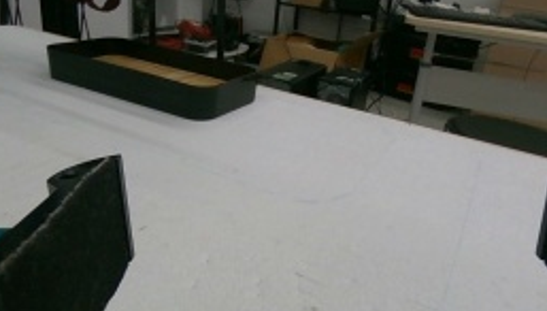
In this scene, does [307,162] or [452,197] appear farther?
[307,162]

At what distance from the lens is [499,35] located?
4.246ft

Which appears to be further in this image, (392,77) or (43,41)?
(392,77)

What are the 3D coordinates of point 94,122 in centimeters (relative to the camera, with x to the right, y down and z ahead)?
(-14.1, -2.6, 36.9)

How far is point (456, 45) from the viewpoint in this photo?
2579 millimetres

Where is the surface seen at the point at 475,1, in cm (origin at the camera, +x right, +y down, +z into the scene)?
(115.9, -88.4, 261.4)

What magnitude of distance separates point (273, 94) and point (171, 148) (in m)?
0.177

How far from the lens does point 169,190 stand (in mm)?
281

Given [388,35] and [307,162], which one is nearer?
[307,162]

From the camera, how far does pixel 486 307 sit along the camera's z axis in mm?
208

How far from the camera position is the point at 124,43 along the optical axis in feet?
1.738

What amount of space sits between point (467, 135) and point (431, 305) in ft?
3.319

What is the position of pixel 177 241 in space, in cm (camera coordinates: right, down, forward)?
(-4.8, 4.3, 23.4)

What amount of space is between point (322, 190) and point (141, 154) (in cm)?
12.7

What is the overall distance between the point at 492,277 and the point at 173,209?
17.2 centimetres

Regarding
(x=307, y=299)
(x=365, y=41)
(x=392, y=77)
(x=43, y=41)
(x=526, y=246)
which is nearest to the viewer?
(x=307, y=299)

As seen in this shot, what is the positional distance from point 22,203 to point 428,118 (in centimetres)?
248.0

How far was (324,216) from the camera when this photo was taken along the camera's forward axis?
27.0 cm

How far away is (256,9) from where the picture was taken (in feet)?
10.922

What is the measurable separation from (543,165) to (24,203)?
382 mm

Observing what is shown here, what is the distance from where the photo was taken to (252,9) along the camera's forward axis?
3339 millimetres

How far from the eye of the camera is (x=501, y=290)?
22.1cm

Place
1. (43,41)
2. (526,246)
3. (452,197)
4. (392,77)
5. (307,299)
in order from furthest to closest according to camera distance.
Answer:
(392,77)
(43,41)
(452,197)
(526,246)
(307,299)
